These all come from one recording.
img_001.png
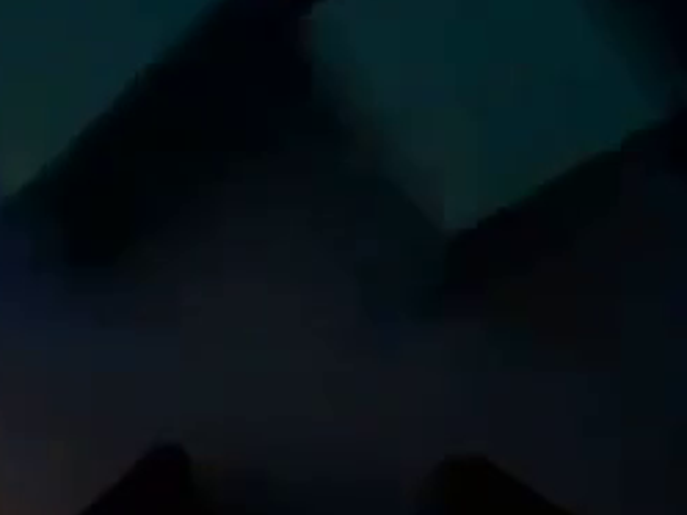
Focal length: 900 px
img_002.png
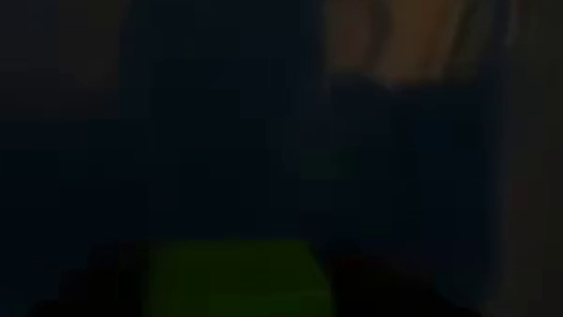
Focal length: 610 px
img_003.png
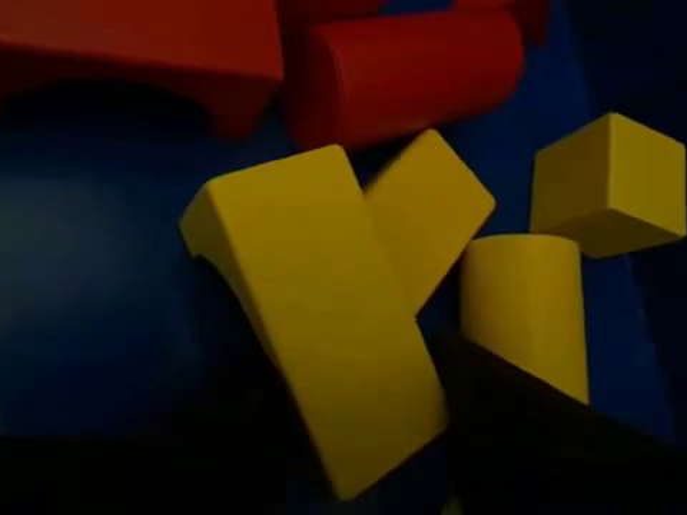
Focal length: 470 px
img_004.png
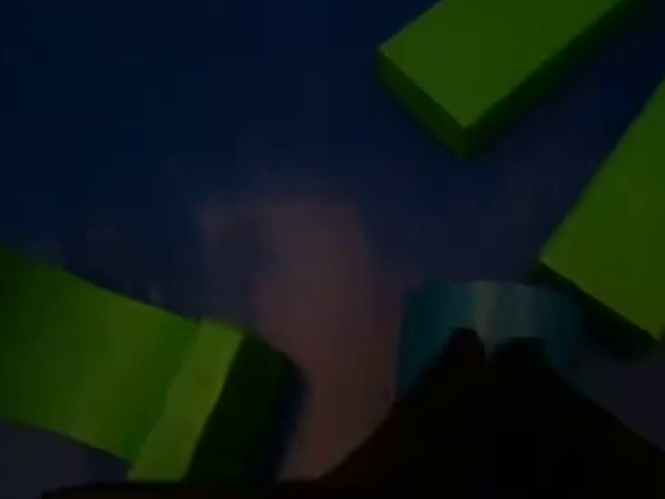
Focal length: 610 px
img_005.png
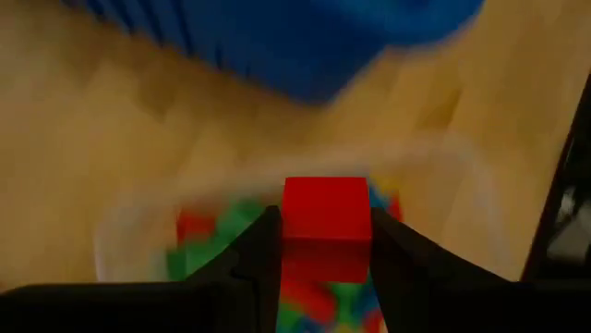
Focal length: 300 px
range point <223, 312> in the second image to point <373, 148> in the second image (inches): 1.8
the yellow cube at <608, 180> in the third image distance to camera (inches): 5.3
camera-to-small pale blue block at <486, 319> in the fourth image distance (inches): 3.9
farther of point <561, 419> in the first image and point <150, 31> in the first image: point <561, 419> in the first image
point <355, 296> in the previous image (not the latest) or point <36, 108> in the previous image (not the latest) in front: point <355, 296> in the previous image (not the latest)
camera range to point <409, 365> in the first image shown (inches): 4.8
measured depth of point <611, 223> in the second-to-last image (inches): 4.0
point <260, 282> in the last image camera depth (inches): 2.6
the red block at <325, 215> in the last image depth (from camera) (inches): 3.9
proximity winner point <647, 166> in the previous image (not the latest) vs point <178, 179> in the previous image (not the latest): point <647, 166> in the previous image (not the latest)
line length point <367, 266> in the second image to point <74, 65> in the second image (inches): 2.4
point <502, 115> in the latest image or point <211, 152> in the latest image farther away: point <502, 115> in the latest image
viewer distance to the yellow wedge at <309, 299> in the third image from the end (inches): 3.3
